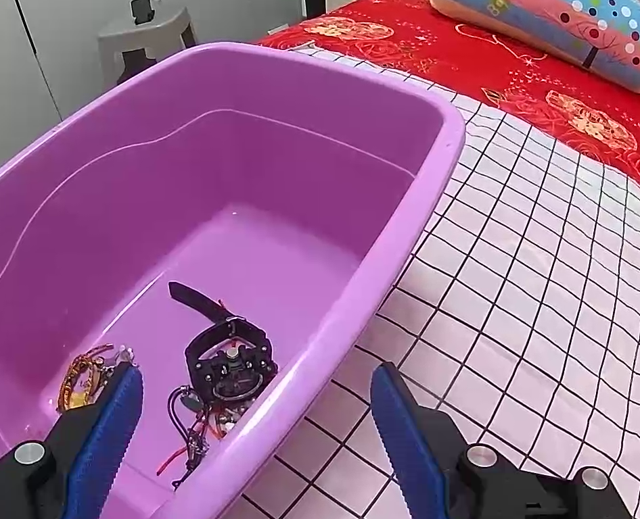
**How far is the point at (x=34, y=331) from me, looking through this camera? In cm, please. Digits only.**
28.1

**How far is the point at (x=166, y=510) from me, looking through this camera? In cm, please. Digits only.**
10.7

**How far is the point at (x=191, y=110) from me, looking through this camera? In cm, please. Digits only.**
35.4

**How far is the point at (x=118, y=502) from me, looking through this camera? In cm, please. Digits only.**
25.2

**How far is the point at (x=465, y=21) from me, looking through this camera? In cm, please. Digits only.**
94.3

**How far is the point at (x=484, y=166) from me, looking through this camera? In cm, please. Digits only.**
52.7

